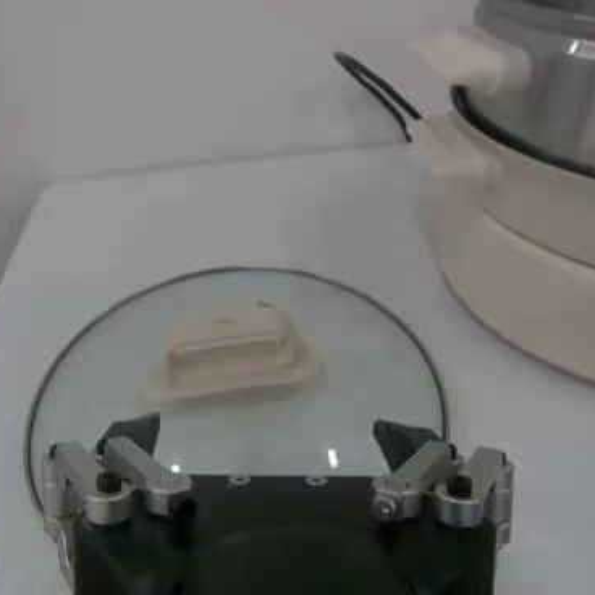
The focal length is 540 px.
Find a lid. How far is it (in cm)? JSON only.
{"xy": [286, 422], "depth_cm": 33.7}
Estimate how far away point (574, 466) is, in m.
0.307
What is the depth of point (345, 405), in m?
0.345
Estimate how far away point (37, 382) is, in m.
0.392
